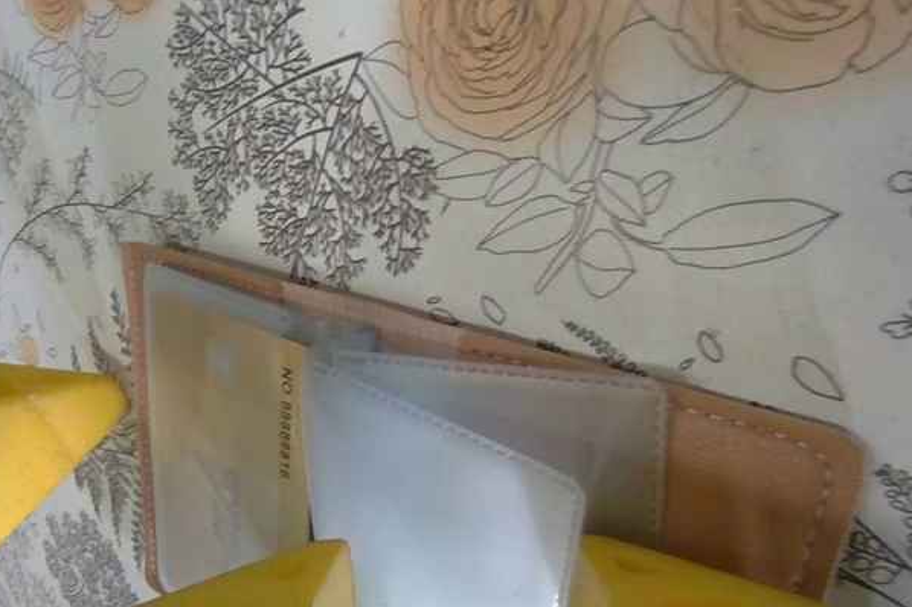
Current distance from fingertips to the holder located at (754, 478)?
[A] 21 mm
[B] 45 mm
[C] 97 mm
B
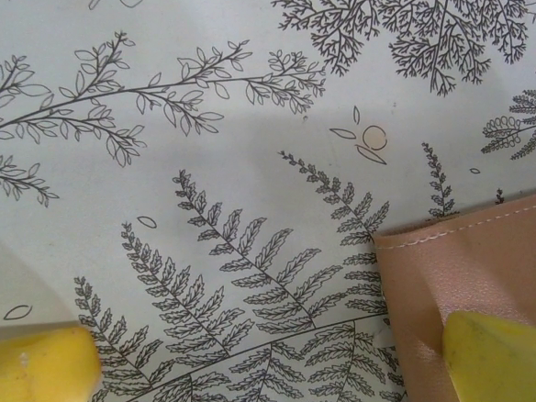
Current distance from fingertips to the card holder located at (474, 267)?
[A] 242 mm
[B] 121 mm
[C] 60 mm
C
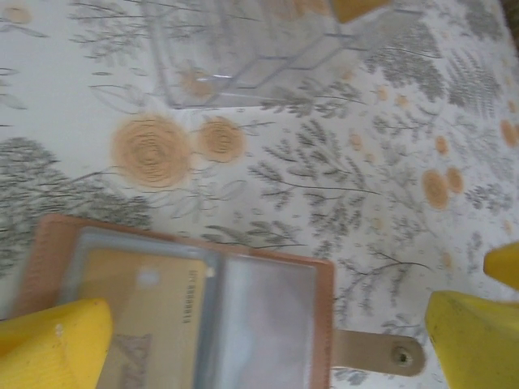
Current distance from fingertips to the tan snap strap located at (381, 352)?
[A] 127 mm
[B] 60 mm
A
